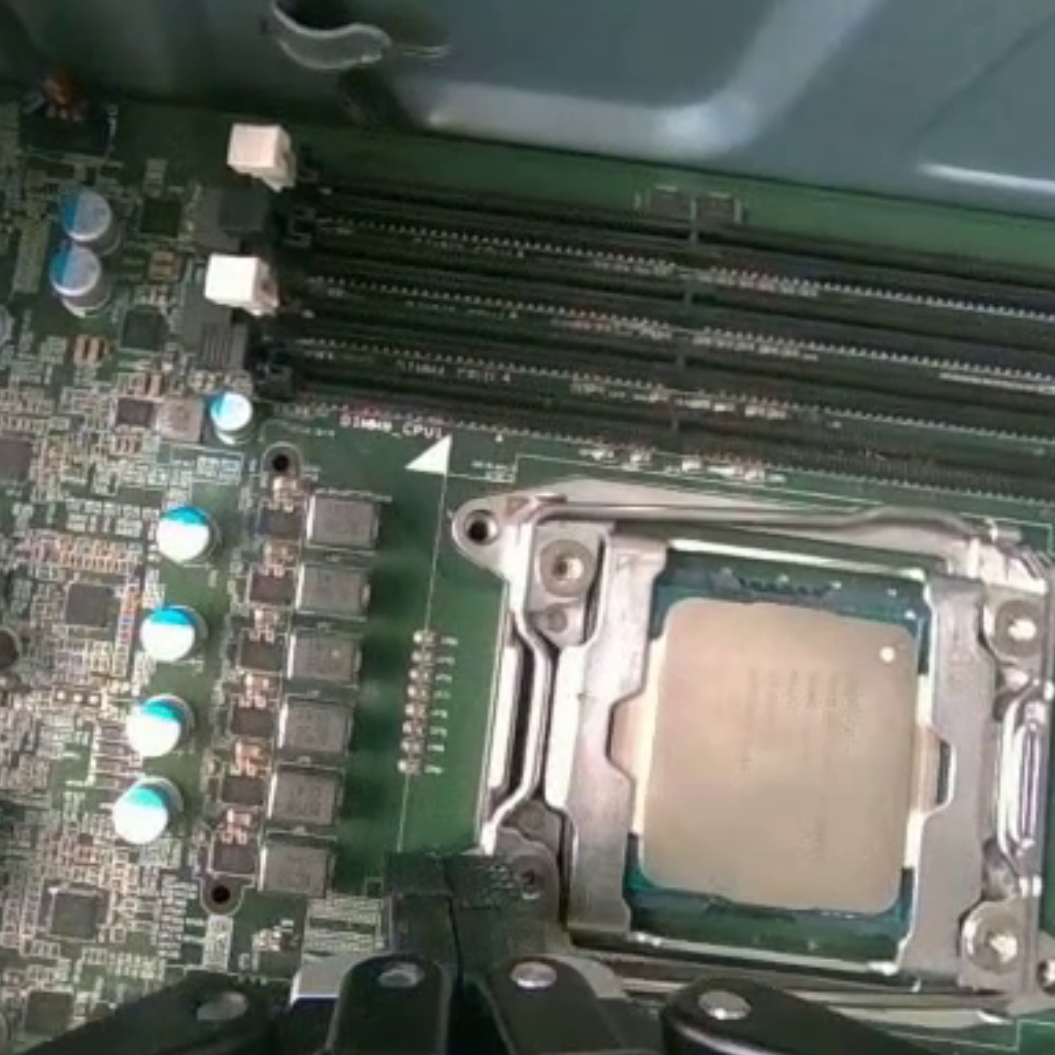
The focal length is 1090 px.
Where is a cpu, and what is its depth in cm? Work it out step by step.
Pixel: (779, 746)
Endpoints: (753, 904), (775, 603)
Span in pixels = sqrt((775 - 753)**2 + (904 - 603)**2) = 302 px
Actual span ~ 4.4 cm
Depth = focal length * actual span / span in pixels = 1090 * 4.4 / 302 = 15.9 cm
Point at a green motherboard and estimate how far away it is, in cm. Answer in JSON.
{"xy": [26, 502], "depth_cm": 17.2}
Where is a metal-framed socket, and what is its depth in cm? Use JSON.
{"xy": [560, 719], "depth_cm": 16.3}
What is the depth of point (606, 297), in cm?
17.4
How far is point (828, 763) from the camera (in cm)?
16.0
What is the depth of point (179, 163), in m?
0.179
